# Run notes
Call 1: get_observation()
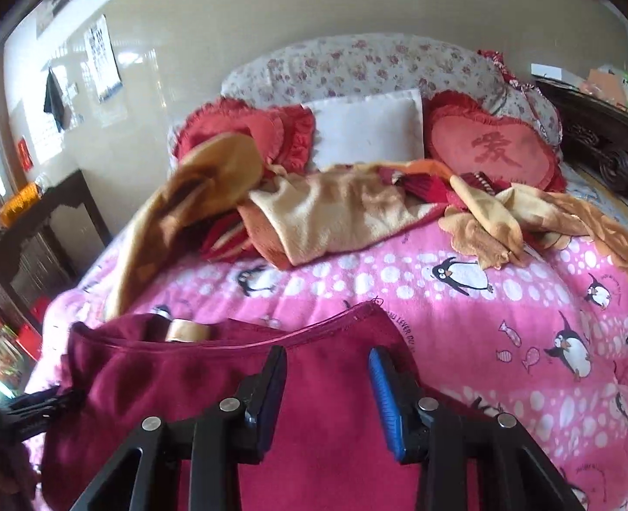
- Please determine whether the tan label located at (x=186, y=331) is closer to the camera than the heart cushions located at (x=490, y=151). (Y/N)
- Y
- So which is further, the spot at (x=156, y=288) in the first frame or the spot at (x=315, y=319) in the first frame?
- The spot at (x=156, y=288) in the first frame
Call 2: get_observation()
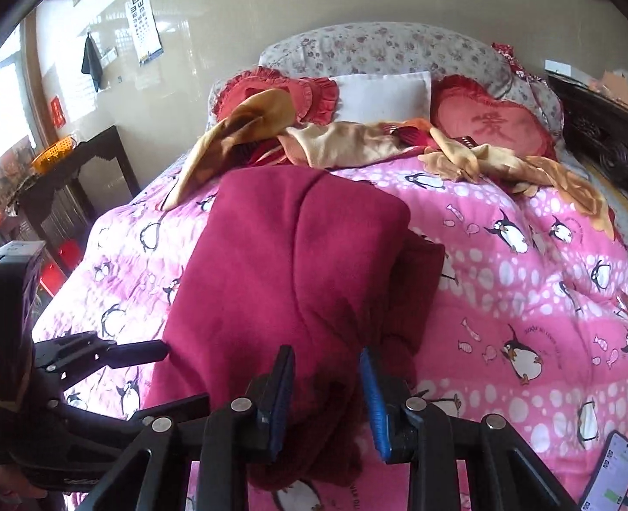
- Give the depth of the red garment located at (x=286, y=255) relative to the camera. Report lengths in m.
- Roughly 0.183m
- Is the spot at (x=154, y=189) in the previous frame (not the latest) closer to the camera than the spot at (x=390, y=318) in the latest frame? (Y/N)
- N
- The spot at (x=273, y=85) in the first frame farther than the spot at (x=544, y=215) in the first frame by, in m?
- Roughly 0.396m
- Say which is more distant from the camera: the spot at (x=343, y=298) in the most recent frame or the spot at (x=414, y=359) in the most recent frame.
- The spot at (x=414, y=359) in the most recent frame
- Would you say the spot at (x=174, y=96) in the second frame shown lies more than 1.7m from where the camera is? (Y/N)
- N
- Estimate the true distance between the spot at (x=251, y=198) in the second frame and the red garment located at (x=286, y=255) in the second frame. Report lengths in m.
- Roughly 0.079m
